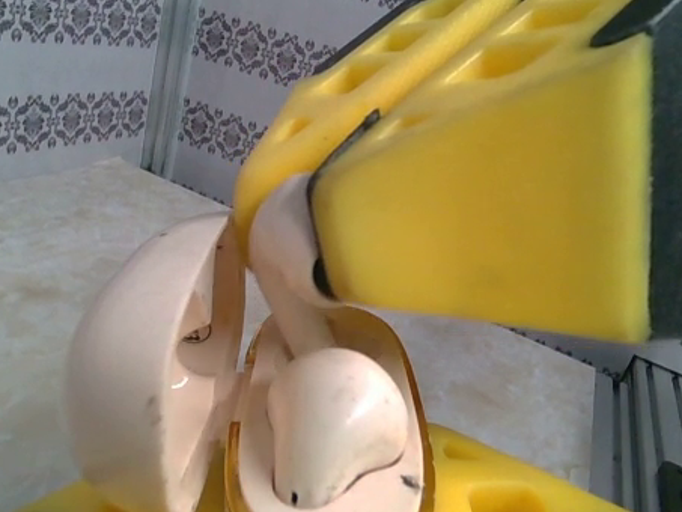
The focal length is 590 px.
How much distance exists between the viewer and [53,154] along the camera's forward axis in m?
0.752

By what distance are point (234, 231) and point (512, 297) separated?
3.8 centimetres

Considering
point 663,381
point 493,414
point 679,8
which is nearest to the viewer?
point 679,8

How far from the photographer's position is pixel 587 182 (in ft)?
0.205

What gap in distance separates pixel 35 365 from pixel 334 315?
0.423 meters

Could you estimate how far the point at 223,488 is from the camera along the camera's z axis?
76mm

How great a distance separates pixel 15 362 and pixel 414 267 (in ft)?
1.473

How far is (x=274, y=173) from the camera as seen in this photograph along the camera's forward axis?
78mm

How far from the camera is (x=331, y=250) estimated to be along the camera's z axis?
6.6 centimetres

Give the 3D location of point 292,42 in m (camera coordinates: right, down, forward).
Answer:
(-0.065, -0.289, 0.795)

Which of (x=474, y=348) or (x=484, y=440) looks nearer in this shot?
(x=484, y=440)

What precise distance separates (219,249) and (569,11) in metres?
0.056

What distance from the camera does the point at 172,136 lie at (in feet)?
2.959

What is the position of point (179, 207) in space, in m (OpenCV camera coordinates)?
(-0.212, -0.065, 0.772)

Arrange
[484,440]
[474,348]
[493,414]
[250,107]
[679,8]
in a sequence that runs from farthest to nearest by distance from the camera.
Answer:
[250,107] → [474,348] → [493,414] → [484,440] → [679,8]

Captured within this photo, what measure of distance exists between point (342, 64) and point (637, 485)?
0.534 m

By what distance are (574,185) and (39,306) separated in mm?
524

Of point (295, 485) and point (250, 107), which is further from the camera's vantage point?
point (250, 107)

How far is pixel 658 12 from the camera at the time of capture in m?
0.062

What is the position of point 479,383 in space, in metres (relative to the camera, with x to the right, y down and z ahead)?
(0.134, 0.123, 0.580)

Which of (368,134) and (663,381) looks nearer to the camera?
(368,134)

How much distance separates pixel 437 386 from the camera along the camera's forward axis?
1.829 feet

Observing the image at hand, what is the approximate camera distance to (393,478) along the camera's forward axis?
7.0 cm
